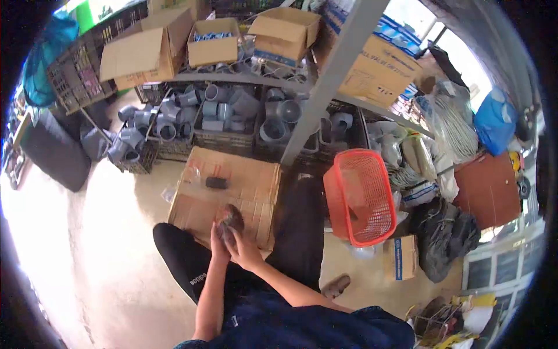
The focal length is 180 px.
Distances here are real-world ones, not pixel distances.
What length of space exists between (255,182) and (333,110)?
2.593 ft

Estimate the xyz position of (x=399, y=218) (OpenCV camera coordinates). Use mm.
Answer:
(835, 293, 989)

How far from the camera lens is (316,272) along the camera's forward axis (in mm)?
1000

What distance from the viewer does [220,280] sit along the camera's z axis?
450 millimetres

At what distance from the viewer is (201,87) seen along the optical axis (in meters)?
0.946

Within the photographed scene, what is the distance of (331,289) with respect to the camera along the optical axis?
0.956 m

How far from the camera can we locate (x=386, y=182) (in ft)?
2.640

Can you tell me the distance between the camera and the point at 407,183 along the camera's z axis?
1.141m

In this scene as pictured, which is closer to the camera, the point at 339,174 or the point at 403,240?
the point at 339,174

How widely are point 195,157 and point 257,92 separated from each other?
1.654 ft

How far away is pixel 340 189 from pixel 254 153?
46.7 centimetres

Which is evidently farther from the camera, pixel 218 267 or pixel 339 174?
pixel 339 174

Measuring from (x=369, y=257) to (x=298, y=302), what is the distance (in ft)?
2.901

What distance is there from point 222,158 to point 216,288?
631 millimetres

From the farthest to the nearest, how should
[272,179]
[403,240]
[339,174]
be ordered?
[403,240], [272,179], [339,174]

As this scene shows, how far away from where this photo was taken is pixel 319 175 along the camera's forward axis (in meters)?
1.088

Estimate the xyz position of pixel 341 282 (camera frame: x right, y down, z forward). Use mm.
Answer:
(424, 693, 960)

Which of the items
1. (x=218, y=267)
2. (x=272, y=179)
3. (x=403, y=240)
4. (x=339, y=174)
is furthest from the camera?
(x=403, y=240)

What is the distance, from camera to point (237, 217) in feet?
1.990

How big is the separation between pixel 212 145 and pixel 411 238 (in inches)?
57.63

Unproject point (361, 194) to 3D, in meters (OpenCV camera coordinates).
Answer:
(0.461, 0.103, 0.891)

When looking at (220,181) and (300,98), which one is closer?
(220,181)

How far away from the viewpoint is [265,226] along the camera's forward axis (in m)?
0.808
